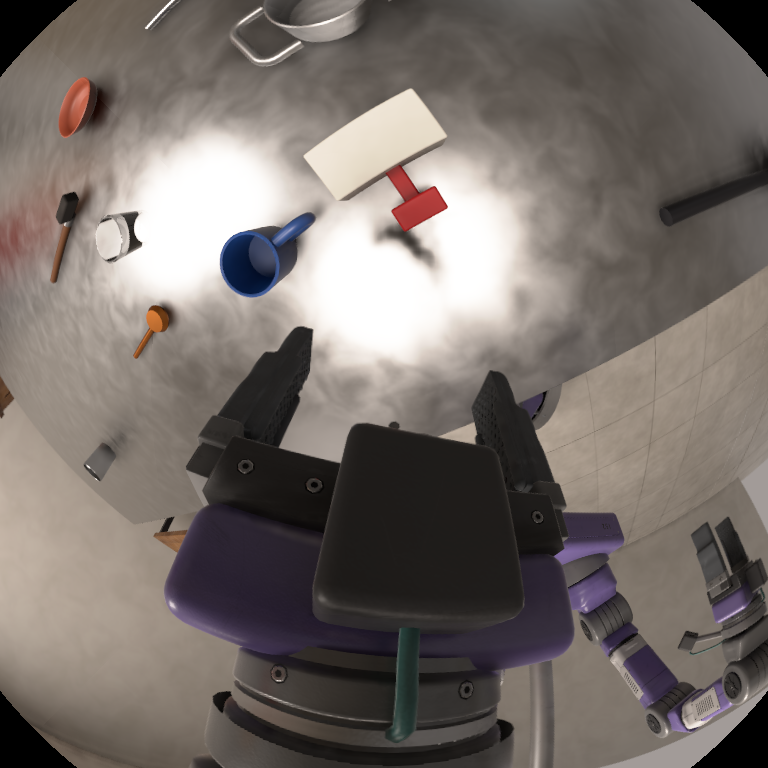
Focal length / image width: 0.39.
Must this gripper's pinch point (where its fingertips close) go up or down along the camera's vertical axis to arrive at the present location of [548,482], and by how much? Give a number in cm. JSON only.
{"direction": "down", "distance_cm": 4.3}

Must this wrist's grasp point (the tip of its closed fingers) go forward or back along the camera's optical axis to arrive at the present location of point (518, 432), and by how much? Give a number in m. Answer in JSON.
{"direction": "back", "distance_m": 0.044}

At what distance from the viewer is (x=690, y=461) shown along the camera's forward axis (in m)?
1.713

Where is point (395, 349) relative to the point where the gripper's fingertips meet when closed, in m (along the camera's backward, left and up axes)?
(-0.159, -0.005, 0.030)

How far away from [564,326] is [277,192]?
323 mm

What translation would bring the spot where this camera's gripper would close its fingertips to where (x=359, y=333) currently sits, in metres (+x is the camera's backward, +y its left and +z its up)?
(-0.151, 0.033, 0.046)

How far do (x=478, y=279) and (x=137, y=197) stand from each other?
0.407 m

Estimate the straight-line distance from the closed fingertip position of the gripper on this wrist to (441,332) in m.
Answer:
0.158

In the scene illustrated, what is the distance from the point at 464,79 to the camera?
15.0cm

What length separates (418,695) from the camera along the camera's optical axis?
28 mm

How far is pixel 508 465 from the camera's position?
108 millimetres

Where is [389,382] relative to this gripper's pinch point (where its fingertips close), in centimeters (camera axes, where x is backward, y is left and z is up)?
(-18.5, 0.1, -0.6)

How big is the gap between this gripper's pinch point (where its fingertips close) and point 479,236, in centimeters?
17.0

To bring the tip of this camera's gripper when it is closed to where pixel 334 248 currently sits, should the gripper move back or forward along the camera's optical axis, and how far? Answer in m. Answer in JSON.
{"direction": "forward", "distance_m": 0.099}

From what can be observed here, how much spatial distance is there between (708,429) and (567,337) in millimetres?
2979

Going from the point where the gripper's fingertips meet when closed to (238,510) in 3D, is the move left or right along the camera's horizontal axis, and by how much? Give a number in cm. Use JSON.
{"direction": "left", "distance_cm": 4.0}

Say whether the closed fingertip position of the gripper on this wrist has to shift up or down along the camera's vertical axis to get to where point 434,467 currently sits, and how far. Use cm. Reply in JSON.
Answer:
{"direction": "down", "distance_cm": 2.2}

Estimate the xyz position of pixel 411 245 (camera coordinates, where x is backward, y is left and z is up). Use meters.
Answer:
(-0.250, -0.025, 0.127)

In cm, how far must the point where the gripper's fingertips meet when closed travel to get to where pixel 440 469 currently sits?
11.0

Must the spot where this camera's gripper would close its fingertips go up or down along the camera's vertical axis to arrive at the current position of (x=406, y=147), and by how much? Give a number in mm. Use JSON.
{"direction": "up", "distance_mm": 166}
